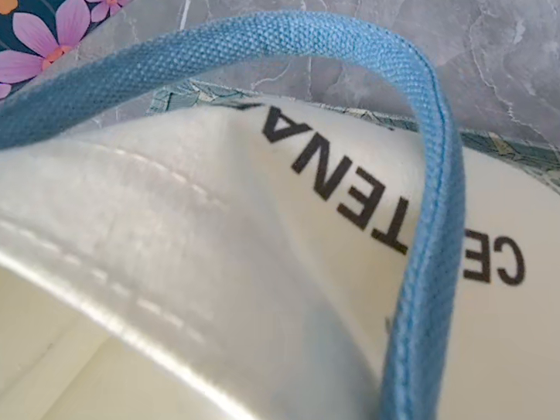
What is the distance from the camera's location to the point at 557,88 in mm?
365

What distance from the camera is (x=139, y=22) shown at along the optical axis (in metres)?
0.567

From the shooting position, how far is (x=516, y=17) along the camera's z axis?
40.7cm

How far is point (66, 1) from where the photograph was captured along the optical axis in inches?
24.46

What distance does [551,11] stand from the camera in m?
0.397

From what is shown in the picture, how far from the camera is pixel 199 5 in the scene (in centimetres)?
55.0

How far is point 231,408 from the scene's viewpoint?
0.089 metres

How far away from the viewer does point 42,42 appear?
0.633 meters

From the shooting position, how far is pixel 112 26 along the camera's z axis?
57.8 cm
